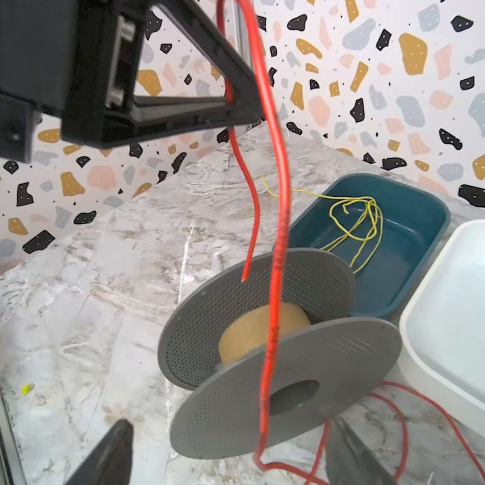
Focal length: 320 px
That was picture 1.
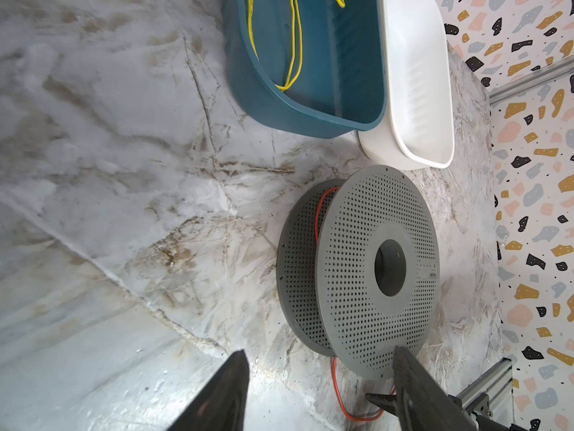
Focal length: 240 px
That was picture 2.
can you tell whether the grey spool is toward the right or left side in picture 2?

right

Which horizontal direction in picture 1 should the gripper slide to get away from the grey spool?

left

